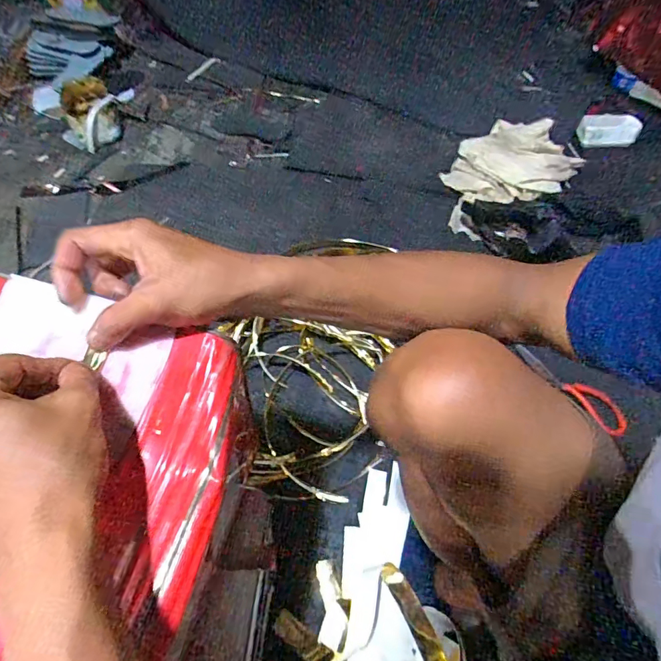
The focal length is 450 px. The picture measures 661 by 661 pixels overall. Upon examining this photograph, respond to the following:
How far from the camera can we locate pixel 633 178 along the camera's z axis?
96.3cm

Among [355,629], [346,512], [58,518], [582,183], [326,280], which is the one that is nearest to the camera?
[58,518]

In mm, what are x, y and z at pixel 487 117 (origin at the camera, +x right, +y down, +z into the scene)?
(362, -493, 1030)

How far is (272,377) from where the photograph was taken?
2.624 feet

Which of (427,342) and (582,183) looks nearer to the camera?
(427,342)

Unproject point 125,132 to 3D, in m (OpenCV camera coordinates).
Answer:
(-0.542, -0.522, 1.155)

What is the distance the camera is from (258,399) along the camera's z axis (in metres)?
0.77

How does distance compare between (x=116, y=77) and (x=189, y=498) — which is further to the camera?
(x=116, y=77)

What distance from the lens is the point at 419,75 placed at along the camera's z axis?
861mm

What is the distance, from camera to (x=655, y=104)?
1.13 meters

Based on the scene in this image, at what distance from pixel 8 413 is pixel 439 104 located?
100.4 cm

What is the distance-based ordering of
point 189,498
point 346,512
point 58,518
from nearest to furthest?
point 58,518 < point 189,498 < point 346,512

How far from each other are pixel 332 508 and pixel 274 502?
89mm

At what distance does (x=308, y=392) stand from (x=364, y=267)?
0.49 m

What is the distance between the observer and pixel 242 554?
0.65 meters

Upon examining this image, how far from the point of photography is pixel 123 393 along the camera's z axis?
0.967 feet

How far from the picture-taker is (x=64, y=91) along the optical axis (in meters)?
1.22

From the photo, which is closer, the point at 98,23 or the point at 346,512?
the point at 346,512

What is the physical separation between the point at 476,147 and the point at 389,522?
80.0 cm

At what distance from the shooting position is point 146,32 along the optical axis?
1341 millimetres

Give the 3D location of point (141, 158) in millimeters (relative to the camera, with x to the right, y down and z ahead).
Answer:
(-493, -449, 1142)

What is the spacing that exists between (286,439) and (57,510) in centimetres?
55.5

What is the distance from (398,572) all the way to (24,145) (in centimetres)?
145.8
